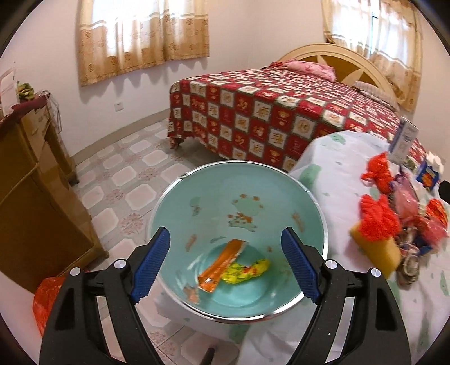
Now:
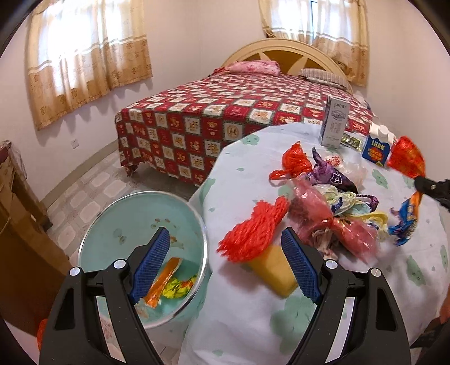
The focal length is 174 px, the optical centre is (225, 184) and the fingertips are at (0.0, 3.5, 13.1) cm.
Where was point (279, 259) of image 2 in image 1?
[392, 243]
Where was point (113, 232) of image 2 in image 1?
[190, 200]
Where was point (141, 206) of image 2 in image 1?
[229, 178]
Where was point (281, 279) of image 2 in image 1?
[394, 261]
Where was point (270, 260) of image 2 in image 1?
[388, 244]
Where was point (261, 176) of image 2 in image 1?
[355, 174]
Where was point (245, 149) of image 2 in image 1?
[337, 146]
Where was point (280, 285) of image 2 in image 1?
[392, 266]
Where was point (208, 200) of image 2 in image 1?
[319, 184]
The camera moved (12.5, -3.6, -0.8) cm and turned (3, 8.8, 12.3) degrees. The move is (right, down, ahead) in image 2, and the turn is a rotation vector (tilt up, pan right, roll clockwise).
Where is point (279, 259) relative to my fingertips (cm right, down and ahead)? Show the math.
Match in image 1: (392, 243)
Lens distortion: too large to triangulate
Depth ≈ 15.0 cm
Right of the camera ≈ 5.2 cm
Down from the camera ≈ 7.1 cm
Offset = (right, down, depth) − fingertips = (5.2, 7.1, 15.0) − (0.0, 3.5, 13.1) = (5.2, 3.6, 1.9) cm
Is that point where the fingertips would close? no
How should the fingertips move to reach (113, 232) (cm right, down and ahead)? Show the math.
Match in image 1: (190, 200)
Lens distortion: too large to triangulate
Depth ≈ 27.4 cm
Right of the camera ≈ -21.3 cm
Down from the camera ≈ 9.2 cm
Offset = (right, down, depth) − fingertips = (-21.3, 9.2, 27.4) − (0.0, 3.5, 13.1) = (-21.3, 5.7, 14.3) cm
Is that point where the fingertips would close? no
